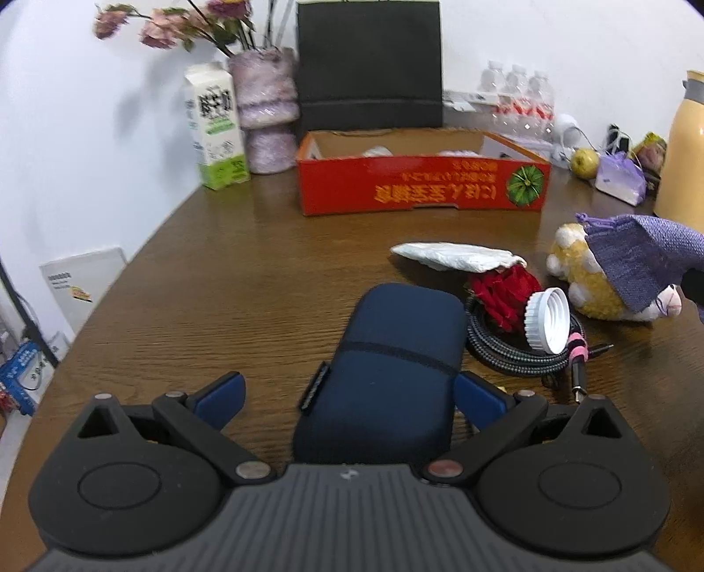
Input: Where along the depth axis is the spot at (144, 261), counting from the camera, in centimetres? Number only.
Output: 33.7
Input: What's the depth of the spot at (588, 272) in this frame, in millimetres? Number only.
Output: 197
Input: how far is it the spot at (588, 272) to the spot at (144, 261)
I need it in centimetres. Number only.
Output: 44.6
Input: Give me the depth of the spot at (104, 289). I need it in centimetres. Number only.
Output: 81.5
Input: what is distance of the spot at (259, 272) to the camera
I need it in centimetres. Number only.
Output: 29.7
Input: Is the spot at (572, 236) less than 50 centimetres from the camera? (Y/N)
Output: Y
